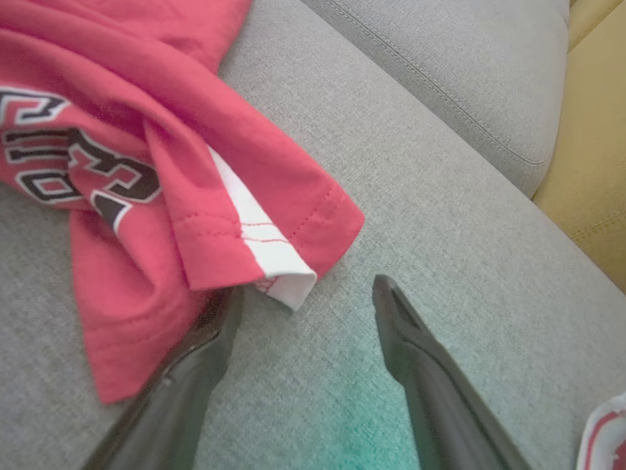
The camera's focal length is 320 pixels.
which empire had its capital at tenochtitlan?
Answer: the aztec empire
Work out whether the surface at (399, 399) or the garment located at (113, 131) is the more distant one. Tell me briefly.
Answer: That would be the surface at (399, 399).
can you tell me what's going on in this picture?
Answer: two dark gripper fingers reach toward a crumpled red garment with a white stripe, lying on a grey fabric seat with a bit of yellow upholstery at the right.
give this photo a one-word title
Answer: jersey
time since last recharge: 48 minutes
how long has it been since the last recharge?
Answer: it's been 48 minutes since the last recharge.
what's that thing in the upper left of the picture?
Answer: it's a red piece of sporty clothing with black and white lettering on it.
